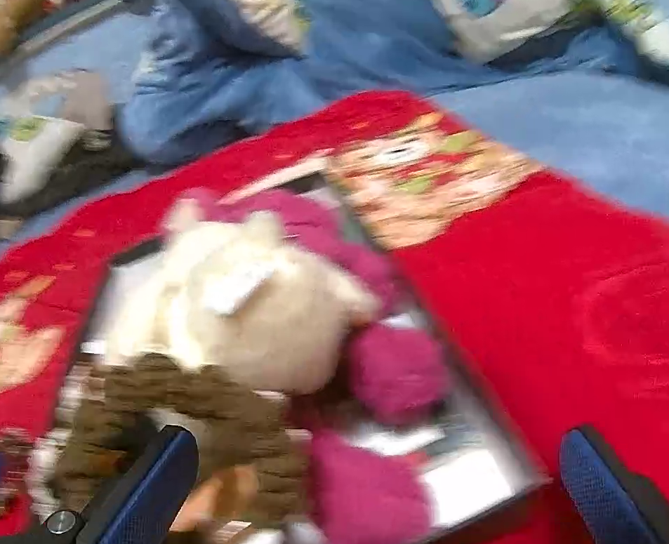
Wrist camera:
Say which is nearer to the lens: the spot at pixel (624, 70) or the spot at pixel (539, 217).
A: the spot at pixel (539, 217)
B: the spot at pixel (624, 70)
A
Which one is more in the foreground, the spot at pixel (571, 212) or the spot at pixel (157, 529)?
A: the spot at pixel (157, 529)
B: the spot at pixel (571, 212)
A
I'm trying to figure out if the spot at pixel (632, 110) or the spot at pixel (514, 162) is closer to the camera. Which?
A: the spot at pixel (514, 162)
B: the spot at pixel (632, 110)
A
